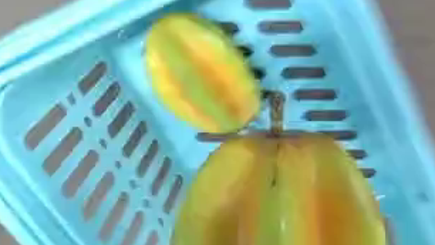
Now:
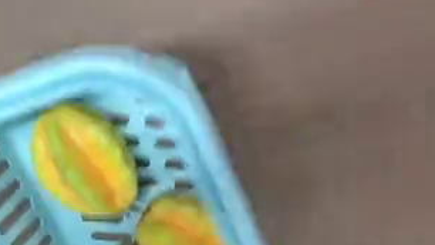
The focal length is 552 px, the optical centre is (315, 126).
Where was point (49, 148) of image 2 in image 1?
[165, 62]
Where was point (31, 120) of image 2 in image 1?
[143, 32]
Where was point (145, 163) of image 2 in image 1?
[259, 74]
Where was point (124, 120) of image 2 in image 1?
[235, 28]
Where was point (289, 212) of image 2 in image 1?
hidden
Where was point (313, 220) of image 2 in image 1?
out of view
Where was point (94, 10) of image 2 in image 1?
out of view
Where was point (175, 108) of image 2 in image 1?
out of view
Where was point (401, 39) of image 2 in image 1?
out of view
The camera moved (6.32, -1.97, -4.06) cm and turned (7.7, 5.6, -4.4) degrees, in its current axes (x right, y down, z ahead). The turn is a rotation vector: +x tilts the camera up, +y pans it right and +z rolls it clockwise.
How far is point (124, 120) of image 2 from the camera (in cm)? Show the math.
In image 1: (235, 28)
Lens distortion: small
Without the rotation = (235, 28) rotated by (-7.7, -5.6, 4.4) degrees = (186, 94)
Disparity in x = 186 - 124 = 62 px
Pixels from centre = 186 - 315 = -129 px
Depth = (focal length * move right - pixels from centre * move ahead) / disparity = (552 * 6.32 - (-129) * (-4.06)) / 62 = (3488.64 - 523.74) / 62 = 2964.9 / 62 = 47.8 cm
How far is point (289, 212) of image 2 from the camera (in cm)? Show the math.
In image 1: hidden, so can't triangulate
Estimated depth ≈ 52.8 cm
